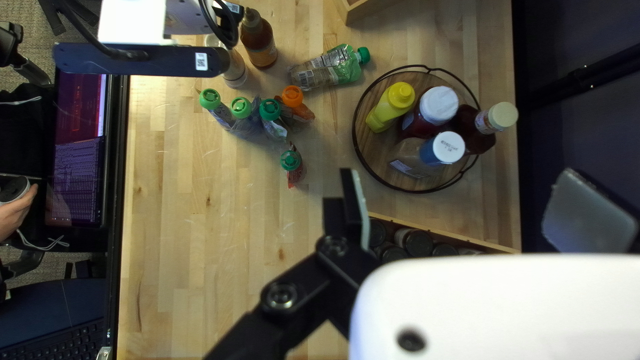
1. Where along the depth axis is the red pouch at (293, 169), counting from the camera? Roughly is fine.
Around 0.56 meters.
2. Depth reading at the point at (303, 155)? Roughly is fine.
0.68 meters or so.
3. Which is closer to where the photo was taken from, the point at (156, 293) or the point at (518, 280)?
the point at (518, 280)
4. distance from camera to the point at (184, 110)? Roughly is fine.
Around 0.69 meters.
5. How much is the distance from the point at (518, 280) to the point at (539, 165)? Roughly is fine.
I get 0.93 meters.
